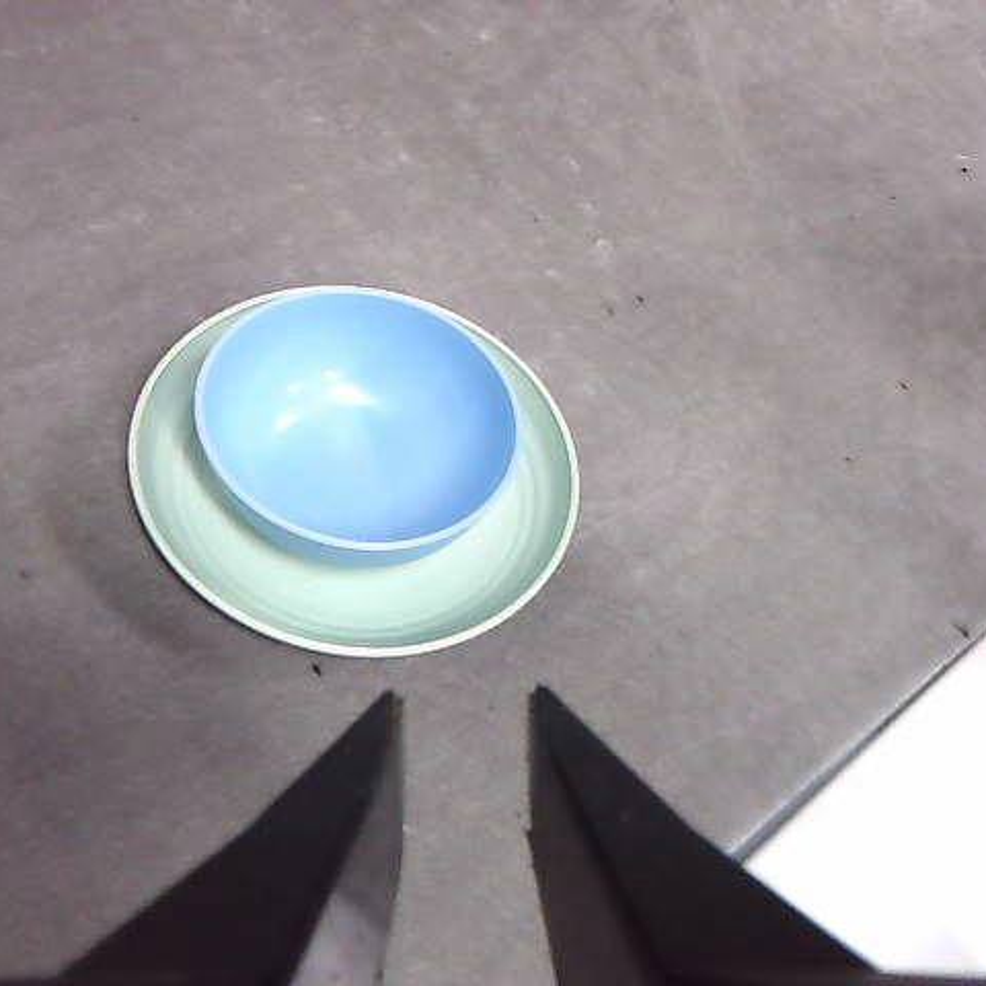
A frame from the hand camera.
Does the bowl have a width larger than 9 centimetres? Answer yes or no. Yes
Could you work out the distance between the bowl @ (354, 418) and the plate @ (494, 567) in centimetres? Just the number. 10.2
